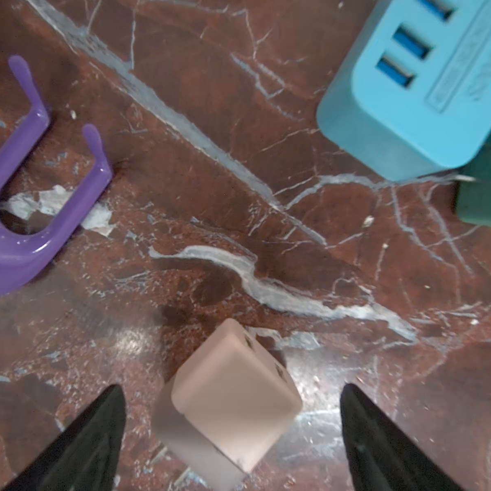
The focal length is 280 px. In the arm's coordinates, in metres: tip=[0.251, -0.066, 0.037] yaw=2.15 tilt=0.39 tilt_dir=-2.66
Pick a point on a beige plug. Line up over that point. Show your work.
Beige plug: at (230, 403)
Spot straight below the gripper: (229, 391)
Gap right in the image ≈ -0.001 m
Gap up in the image ≈ -0.004 m
Image right, in the arm's axes = (cos(yaw), sin(yaw)) = (cos(2.15), sin(2.15)) = (-0.547, 0.837)
Image up, in the arm's axes = (-sin(yaw), cos(yaw)) = (-0.837, -0.547)
Move = gap right × image right + gap up × image up = -0.001 × (-0.547, 0.837) + (-0.004) × (-0.837, -0.547) = (0.004, 0.001) m
Target = tip + move = (0.251, -0.066) + (0.004, 0.001) = (0.255, -0.065) m
Length of the move = √(0.004² + 0.001²) = 0.004 m
Lined up before the move (within 0.02 m)? 0.004 < 0.02, so yes
